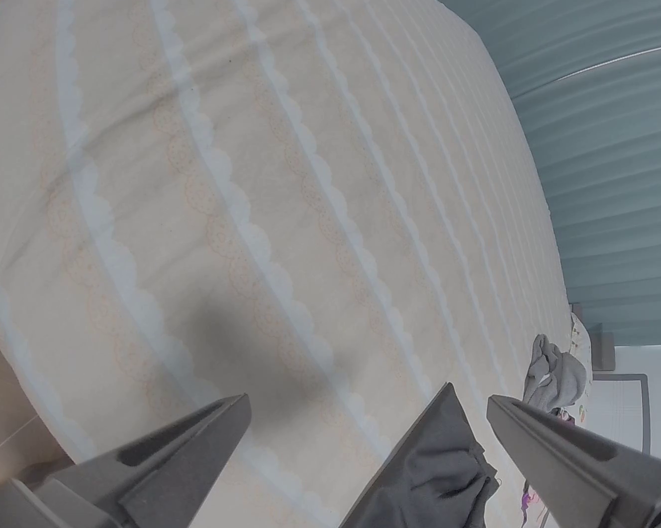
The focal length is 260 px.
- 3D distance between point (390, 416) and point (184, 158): 25.1 cm.
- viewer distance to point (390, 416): 20.1 cm.
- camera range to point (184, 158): 14.4 cm.
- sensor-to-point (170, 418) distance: 11.6 cm.
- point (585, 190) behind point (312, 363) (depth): 76.9 cm.
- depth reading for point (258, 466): 13.4 cm.
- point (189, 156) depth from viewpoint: 14.6 cm.
